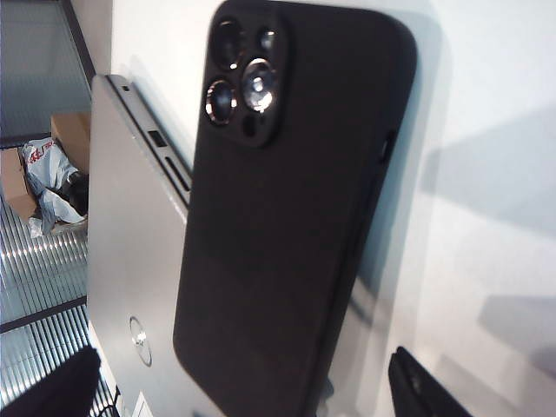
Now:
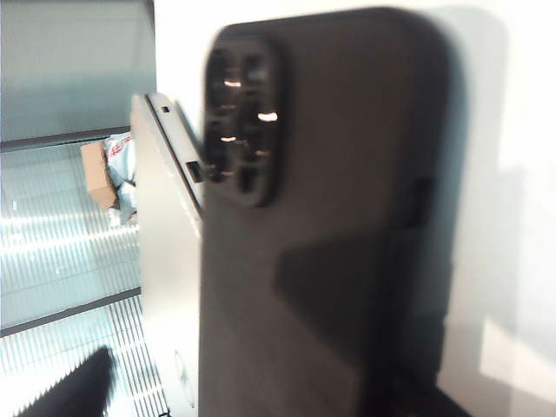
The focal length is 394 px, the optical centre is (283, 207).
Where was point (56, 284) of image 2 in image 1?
out of view
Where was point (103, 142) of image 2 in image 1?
[20, 149]
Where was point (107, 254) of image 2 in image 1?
[26, 271]
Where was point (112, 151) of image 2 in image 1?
[32, 157]
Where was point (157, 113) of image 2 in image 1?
[118, 90]
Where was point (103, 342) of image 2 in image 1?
[25, 364]
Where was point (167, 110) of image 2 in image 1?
[126, 89]
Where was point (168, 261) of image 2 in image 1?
[129, 227]
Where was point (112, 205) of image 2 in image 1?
[33, 214]
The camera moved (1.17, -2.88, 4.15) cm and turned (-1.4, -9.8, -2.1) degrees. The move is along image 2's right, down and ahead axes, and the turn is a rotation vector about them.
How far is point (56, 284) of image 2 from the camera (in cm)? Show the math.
In image 1: out of view, so can't triangulate
Depth ≈ 207.5 cm
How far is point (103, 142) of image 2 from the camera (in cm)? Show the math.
In image 1: (20, 149)
Lens distortion: small
With the camera's turn undone = (20, 149) rotated by (1.4, 9.8, 2.1) degrees = (110, 137)
Shift in x = 110 − 103 = 7 px, too small to triangulate
Depth ≈ 157.5 cm
